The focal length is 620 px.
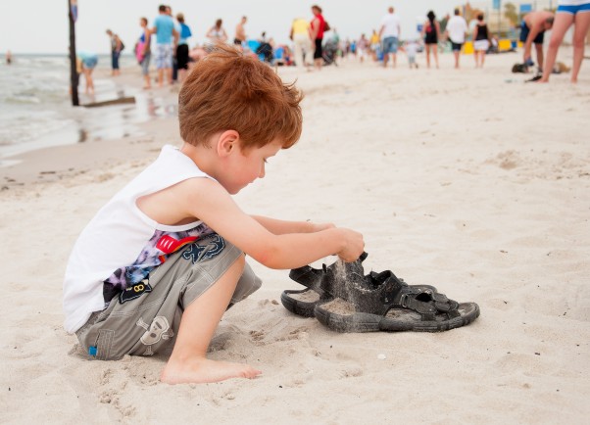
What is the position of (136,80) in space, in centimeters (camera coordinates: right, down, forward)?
(-631, -526, 2470)

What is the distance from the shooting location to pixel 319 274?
2.49 meters

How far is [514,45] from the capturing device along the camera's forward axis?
2903 centimetres

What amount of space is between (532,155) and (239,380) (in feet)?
11.6

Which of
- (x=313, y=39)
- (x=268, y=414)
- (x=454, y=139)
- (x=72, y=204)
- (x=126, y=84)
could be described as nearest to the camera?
(x=268, y=414)

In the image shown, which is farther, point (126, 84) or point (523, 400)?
point (126, 84)

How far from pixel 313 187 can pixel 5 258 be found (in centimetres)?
211

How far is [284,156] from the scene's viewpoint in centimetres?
581

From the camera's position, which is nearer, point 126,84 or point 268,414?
point 268,414

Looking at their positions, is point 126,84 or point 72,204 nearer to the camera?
point 72,204

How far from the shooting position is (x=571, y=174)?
416 cm

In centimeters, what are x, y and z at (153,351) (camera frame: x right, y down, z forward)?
(-49, 48, 213)

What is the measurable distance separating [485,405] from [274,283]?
1435 mm

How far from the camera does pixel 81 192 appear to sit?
505cm

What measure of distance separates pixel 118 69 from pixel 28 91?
1371 centimetres

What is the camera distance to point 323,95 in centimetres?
1136

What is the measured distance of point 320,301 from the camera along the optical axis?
2.48 meters

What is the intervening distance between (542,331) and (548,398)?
1.70 ft

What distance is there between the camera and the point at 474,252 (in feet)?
10.0

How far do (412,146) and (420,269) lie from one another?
112 inches

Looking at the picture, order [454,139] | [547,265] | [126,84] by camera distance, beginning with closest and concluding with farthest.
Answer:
[547,265], [454,139], [126,84]

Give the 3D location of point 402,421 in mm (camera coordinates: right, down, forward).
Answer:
(278, 543, 1605)

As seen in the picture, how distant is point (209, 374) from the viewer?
191 centimetres
